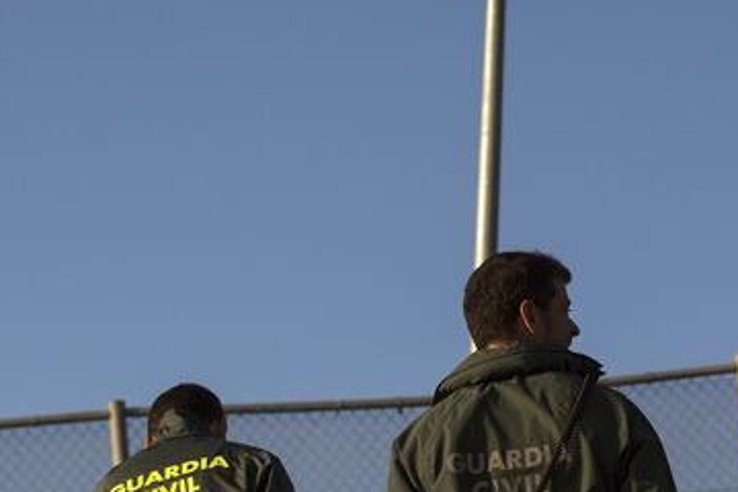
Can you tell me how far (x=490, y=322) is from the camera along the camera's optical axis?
18.3 feet

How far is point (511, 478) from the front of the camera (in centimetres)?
541

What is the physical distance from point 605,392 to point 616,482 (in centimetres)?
22

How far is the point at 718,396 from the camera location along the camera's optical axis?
416 inches

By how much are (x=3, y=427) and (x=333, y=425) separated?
1.43 metres

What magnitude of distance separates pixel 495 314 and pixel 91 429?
16.3 ft

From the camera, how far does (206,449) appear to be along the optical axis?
701 cm

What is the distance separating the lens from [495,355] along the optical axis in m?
5.52

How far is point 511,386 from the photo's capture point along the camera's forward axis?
18.0 ft

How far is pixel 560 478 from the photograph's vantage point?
17.6ft

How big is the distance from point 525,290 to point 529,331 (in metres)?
0.10

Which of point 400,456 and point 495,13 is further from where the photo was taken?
point 495,13

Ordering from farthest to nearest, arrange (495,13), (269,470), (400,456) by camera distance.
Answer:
(495,13) → (269,470) → (400,456)

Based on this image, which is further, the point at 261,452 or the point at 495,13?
the point at 495,13

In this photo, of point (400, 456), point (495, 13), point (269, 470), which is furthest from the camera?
point (495, 13)

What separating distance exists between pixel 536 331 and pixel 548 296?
91mm

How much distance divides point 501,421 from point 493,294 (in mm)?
318

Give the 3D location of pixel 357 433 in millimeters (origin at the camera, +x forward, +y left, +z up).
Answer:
(10342, 49, -830)

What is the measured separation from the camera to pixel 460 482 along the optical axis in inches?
214

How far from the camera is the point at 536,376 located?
18.0ft

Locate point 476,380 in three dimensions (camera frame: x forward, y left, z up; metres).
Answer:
(5.52, -0.26, -0.32)

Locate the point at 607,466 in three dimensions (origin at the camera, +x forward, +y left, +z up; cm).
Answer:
(536, -55, -51)
